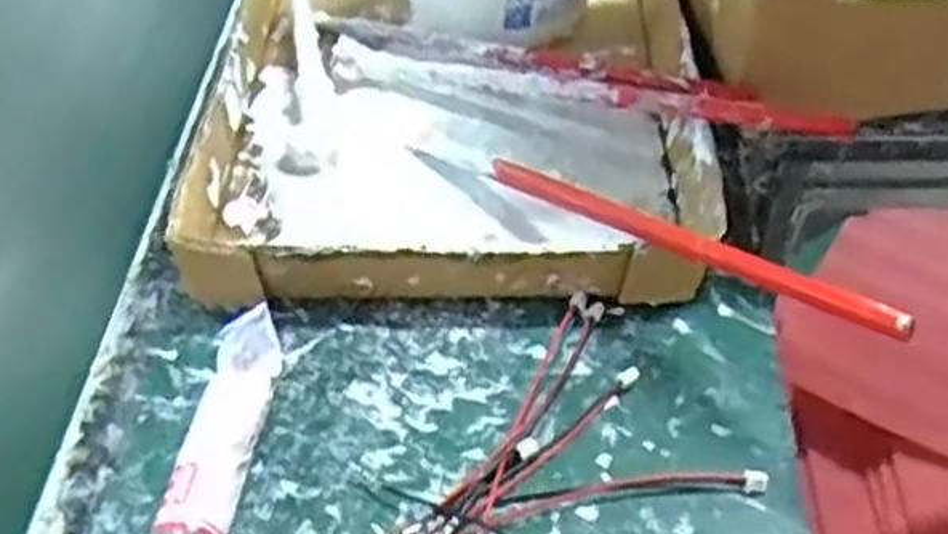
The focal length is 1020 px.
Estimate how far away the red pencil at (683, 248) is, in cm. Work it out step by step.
Edge pixels: (493, 168), (913, 331)
Real size across the line of sight ~ 17.9 cm
Apparent size = sqrt((913 - 493)**2 + (331 - 168)**2) = 451 px
Distance = focal length * real size / apparent size = 1020 * 17.9 / 451 = 40.5 cm
